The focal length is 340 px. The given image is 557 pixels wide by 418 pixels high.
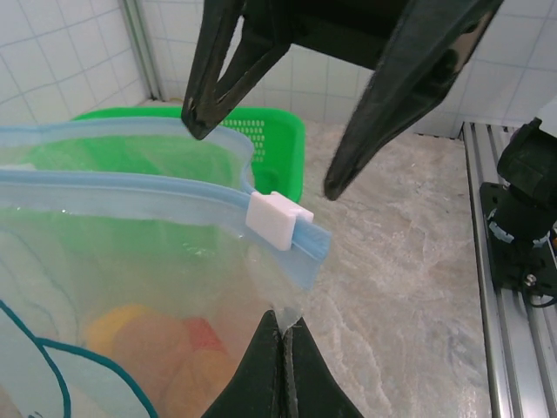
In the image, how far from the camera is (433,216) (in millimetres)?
484

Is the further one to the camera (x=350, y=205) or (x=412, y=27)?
(x=350, y=205)

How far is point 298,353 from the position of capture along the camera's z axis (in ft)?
0.22

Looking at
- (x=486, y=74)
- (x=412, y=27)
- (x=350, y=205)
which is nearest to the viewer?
(x=412, y=27)

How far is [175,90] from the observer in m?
0.87

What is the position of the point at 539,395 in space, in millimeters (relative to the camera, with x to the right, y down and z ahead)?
(236, 167, 306)

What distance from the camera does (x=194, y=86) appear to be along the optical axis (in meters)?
0.11

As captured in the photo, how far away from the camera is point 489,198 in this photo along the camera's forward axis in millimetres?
495

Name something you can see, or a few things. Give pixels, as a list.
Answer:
- gaping zipper (130,188)
- white slider (278,218)

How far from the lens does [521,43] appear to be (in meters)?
0.57

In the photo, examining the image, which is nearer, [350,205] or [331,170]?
[331,170]

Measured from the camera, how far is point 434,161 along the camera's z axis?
58.5cm

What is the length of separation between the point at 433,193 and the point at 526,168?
0.529 ft

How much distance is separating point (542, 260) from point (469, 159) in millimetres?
236

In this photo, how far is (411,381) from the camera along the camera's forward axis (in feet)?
1.04

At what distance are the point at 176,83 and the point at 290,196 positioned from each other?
0.63 metres

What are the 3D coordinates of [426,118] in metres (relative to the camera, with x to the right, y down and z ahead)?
(0.309, -0.190, 0.702)

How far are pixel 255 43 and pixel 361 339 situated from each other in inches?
11.98
